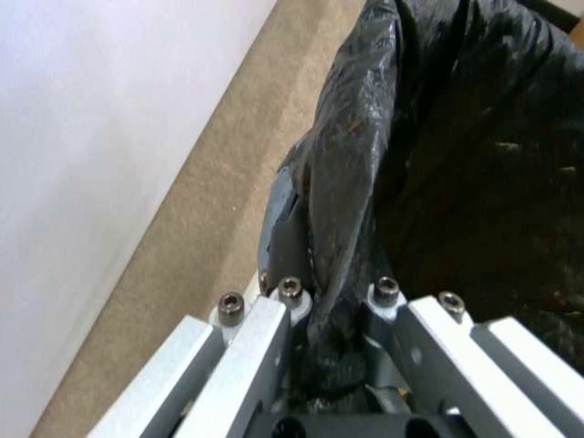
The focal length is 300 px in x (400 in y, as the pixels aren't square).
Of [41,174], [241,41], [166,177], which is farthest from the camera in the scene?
[241,41]

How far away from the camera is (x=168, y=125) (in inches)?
19.71

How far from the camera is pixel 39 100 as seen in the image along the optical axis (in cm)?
26.4

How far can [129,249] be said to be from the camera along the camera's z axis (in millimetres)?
497

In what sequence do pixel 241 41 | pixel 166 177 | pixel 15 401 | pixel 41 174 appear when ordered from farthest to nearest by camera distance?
1. pixel 241 41
2. pixel 166 177
3. pixel 15 401
4. pixel 41 174

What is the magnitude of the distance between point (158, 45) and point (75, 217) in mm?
199

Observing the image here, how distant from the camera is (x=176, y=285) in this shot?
0.509 meters

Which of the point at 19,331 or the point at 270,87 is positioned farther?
the point at 270,87

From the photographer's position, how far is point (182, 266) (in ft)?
1.718

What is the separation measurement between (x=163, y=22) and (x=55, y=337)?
1.128 feet

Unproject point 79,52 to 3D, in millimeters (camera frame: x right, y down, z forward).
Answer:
(-206, -121, 288)

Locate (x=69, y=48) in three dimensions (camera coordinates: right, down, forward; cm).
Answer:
(-20.8, -11.9, 27.7)

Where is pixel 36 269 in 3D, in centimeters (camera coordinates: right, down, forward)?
(-28.1, 4.2, 32.6)

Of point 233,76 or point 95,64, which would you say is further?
point 233,76

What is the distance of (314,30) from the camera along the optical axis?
0.885 meters

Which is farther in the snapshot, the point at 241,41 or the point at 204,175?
the point at 241,41

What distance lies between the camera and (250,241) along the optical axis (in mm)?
568

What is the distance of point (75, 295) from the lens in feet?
1.308

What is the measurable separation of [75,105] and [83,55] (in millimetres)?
39

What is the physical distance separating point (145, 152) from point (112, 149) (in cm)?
7.5

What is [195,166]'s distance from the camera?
60.7cm

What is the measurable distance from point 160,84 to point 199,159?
0.607 ft

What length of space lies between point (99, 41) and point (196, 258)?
0.299 meters
